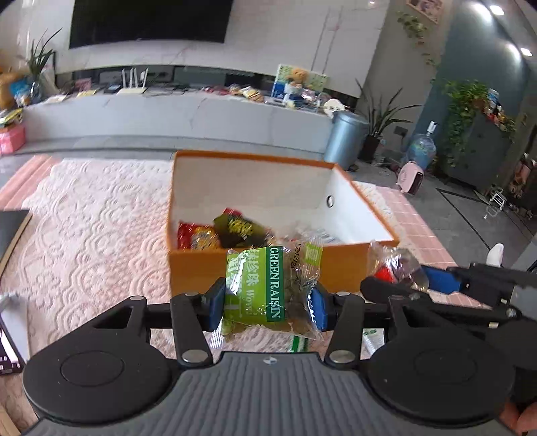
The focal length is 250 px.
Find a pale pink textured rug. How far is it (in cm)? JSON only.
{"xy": [90, 249], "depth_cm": 31.3}
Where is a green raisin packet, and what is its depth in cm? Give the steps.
Pixel: (269, 282)
Edges: (271, 329), (273, 246)
Apparent size = √((273 − 271)² + (329 − 246)²) = 83 px
True size ≈ 4.5 cm
Depth = focal length × true size ÷ apparent size = 250 × 4.5 ÷ 83 = 13.6 cm
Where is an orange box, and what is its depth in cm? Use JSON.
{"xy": [278, 193], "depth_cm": 45.9}
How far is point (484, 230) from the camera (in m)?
1.701
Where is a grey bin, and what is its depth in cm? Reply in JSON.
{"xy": [351, 127], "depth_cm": 153.5}
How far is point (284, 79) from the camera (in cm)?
162.7
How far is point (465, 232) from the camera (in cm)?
154.9
